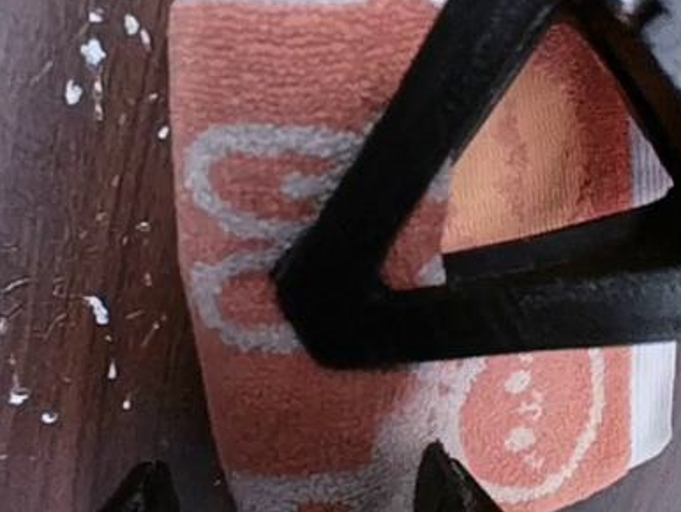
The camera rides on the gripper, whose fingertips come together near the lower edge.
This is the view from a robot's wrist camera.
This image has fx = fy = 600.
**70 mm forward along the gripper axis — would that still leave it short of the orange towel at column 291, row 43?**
no

